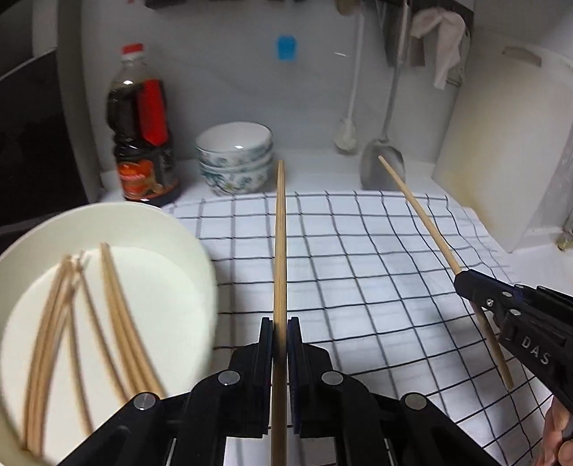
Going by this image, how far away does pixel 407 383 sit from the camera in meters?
0.205

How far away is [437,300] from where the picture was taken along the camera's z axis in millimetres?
289

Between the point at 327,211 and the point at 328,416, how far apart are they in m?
0.344

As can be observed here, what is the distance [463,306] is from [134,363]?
0.367 meters

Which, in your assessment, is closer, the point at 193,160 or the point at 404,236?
the point at 404,236

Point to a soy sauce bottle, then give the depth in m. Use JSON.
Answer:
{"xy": [140, 130], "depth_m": 0.328}

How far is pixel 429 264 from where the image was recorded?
0.335m

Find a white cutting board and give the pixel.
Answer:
(508, 148)

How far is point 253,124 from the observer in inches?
16.55

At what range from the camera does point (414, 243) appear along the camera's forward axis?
1.218 feet

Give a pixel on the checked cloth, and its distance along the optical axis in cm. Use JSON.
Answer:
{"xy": [367, 271], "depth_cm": 31.9}

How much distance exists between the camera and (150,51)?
0.328 m

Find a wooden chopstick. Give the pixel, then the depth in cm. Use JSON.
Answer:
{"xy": [280, 244], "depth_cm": 15.6}

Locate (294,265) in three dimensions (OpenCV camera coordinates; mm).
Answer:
(9, 38, 319)

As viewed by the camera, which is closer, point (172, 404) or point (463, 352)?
point (172, 404)

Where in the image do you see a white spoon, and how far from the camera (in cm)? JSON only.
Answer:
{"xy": [346, 130], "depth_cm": 47.4}

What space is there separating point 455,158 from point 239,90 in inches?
18.15

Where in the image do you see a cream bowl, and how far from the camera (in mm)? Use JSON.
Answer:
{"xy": [187, 244], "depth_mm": 231}

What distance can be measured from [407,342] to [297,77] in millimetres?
429

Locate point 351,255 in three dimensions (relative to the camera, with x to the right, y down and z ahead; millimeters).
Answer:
(83, 29, 338)

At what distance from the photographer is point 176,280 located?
0.253 m

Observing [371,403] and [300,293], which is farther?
[300,293]

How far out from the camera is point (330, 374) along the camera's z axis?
76mm
